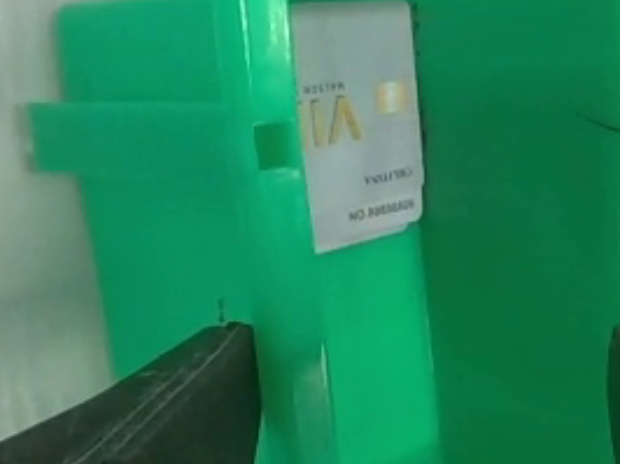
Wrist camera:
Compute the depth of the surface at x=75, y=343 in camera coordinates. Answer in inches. 8.5 inches.
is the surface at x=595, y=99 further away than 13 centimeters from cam Yes.
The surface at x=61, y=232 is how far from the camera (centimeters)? 21.1 centimeters.
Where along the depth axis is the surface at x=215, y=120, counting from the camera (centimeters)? 14.7 centimeters.
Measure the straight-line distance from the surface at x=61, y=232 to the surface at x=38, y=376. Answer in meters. 0.032 meters.
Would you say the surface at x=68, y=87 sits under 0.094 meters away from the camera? No.
